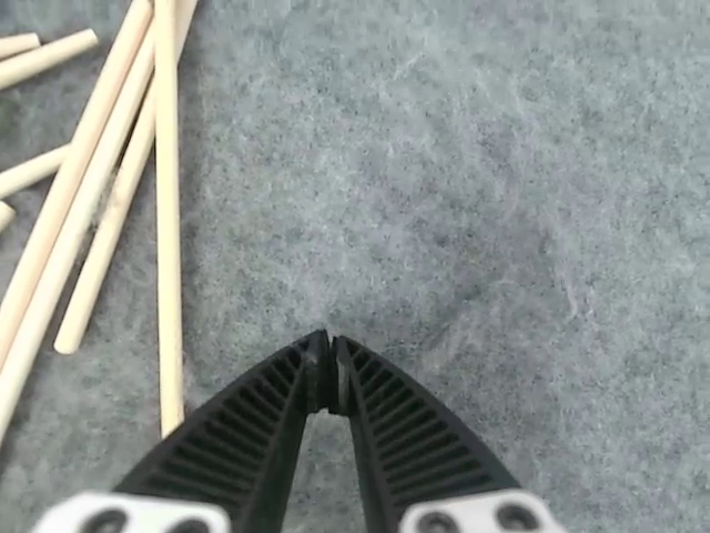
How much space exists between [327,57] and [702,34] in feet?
0.58

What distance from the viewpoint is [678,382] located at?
193 millimetres

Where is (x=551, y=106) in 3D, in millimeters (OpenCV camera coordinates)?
(77, -59, 193)

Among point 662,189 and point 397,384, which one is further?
point 662,189

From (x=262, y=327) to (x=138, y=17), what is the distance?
3.74 inches

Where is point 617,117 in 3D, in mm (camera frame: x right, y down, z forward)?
(106, -57, 201)

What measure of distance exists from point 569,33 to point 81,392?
0.21 metres

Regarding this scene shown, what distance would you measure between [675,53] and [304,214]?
0.588 ft

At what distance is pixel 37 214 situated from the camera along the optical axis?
136 mm

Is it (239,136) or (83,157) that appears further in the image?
(239,136)

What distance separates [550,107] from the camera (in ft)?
0.63

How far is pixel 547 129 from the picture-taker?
0.19 meters

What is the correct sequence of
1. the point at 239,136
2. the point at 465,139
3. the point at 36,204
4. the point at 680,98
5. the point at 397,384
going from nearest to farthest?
the point at 397,384 → the point at 36,204 → the point at 239,136 → the point at 465,139 → the point at 680,98

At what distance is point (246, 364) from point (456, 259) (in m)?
0.08

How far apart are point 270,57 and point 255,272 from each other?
70 mm

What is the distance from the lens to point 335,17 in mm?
172

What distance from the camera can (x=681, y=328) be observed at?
0.645 ft

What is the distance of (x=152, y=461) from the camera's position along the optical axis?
3.32 inches

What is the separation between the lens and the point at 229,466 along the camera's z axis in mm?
85

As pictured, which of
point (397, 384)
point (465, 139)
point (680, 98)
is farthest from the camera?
point (680, 98)

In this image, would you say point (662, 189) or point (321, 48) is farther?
point (662, 189)

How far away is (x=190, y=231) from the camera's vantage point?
149 mm

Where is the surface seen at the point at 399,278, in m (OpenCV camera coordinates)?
(0.017, 0.006, 0.167)
